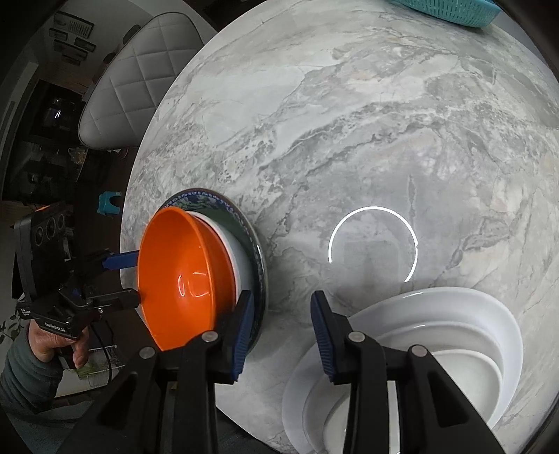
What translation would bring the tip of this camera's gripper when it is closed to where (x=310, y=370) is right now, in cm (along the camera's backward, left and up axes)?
(-0.8, -2.1, -6.0)

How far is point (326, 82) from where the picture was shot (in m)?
0.174

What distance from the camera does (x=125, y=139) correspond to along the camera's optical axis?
435 millimetres

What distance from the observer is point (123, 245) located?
0.301 m

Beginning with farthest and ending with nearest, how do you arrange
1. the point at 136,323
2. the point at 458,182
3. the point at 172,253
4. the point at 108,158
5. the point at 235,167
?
the point at 108,158 > the point at 136,323 > the point at 235,167 > the point at 172,253 > the point at 458,182

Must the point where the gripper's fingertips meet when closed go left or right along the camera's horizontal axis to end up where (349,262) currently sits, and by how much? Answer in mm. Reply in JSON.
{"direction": "right", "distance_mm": 52}

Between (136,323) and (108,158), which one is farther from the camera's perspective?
(108,158)

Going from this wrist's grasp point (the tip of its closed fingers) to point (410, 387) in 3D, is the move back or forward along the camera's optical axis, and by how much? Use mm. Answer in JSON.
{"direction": "back", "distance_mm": 79}

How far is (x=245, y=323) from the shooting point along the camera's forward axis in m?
0.092

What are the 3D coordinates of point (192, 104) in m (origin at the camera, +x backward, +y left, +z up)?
(-0.255, 0.133, 0.205)

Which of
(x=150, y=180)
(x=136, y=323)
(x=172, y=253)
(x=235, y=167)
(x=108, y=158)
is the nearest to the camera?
(x=172, y=253)

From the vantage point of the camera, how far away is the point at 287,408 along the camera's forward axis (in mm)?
141

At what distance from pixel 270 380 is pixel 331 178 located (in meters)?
0.193

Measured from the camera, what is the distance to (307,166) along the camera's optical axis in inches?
6.94

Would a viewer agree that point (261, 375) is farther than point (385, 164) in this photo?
Yes

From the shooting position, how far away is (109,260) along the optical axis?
0.194m

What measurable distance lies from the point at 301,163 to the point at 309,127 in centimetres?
3.9

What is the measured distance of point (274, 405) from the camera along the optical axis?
0.561 feet

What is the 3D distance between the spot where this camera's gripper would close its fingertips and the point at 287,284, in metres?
0.047

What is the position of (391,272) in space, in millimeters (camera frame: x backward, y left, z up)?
(-143, -83, -24)

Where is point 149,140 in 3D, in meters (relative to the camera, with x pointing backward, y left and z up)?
(-0.297, 0.234, 0.178)

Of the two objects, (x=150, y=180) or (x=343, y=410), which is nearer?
(x=343, y=410)

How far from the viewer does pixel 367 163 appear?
15.6 centimetres

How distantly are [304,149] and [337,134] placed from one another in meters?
0.033

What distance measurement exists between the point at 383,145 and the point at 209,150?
0.613 feet

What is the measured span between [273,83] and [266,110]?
42mm

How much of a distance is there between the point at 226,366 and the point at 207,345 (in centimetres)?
1.2
